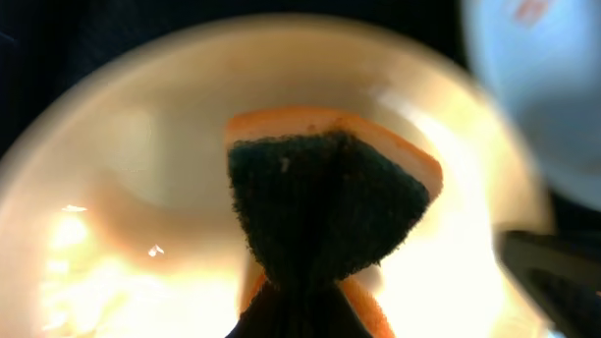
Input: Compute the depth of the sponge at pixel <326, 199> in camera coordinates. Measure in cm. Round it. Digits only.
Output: 7
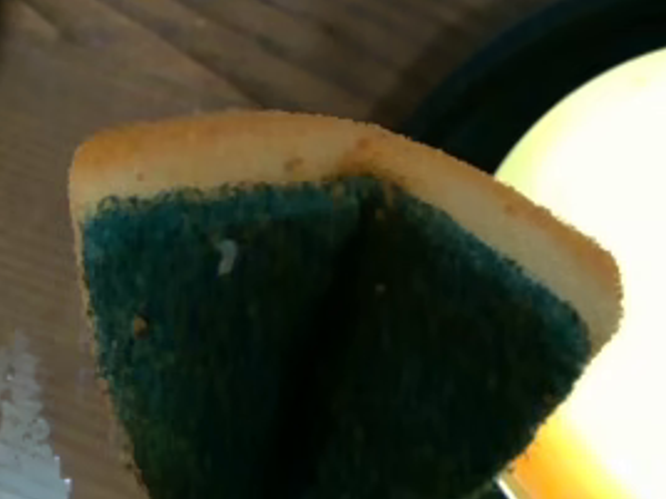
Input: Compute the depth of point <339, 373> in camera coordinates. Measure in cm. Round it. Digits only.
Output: 7
